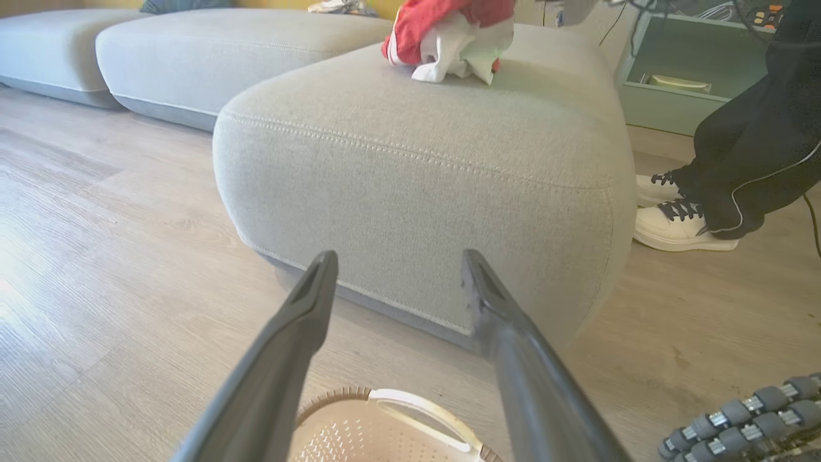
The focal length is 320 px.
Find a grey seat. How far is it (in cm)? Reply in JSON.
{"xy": [416, 179], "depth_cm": 32.9}
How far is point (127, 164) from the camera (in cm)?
95.5
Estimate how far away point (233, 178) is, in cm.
44.4
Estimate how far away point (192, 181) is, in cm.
88.8
